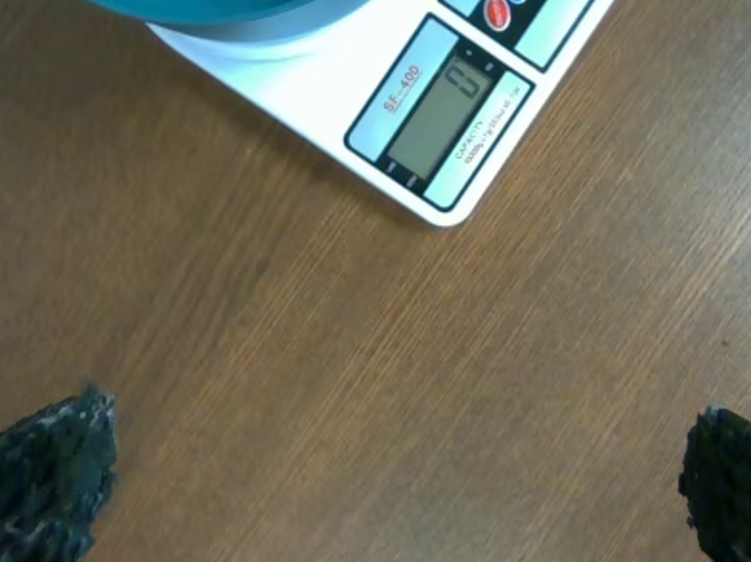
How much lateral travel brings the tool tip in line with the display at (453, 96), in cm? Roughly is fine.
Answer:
2cm right
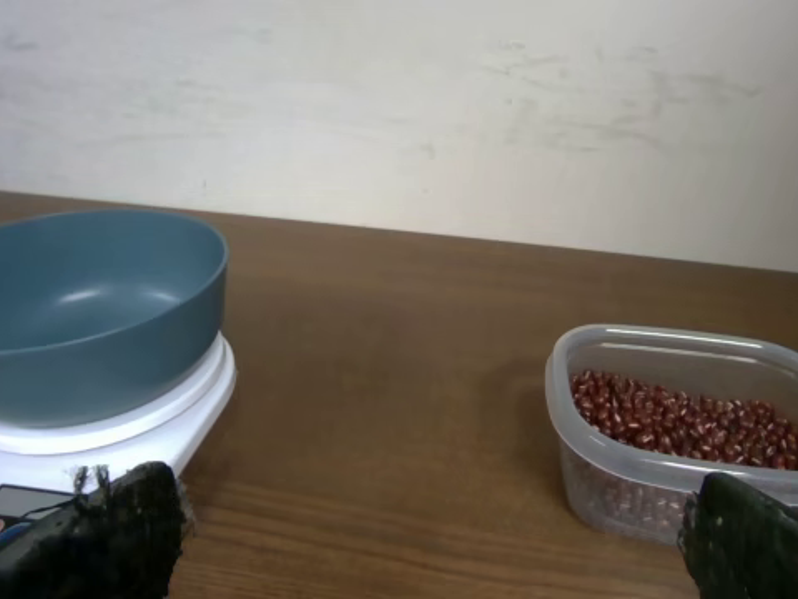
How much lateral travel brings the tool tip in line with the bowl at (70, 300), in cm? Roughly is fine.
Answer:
25cm left
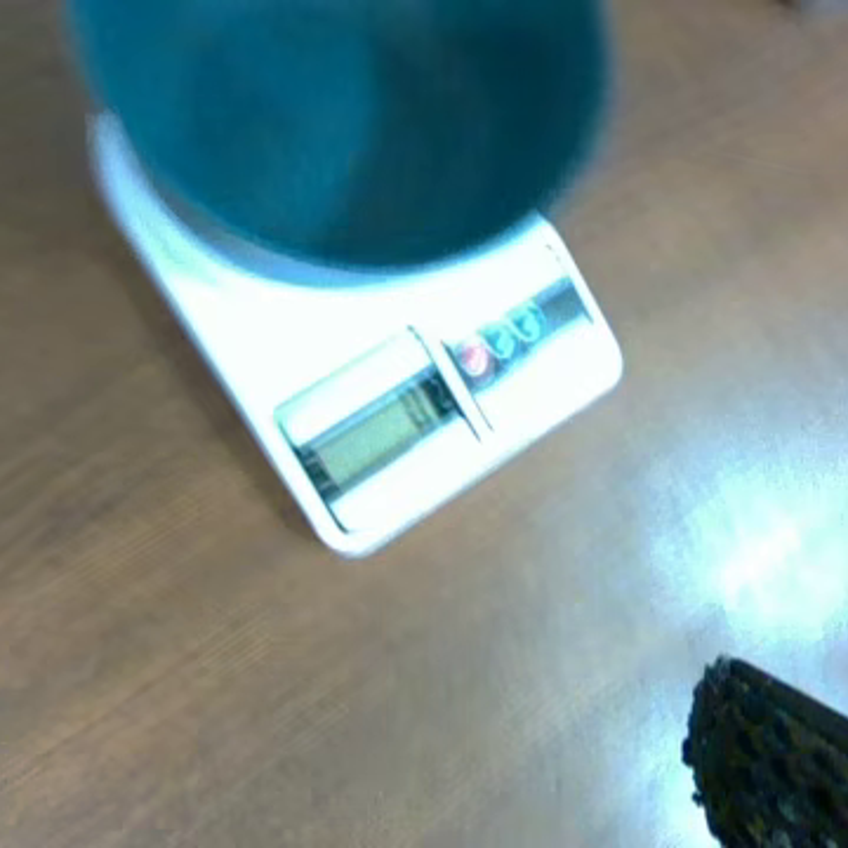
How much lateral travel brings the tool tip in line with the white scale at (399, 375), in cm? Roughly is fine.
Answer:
2cm right
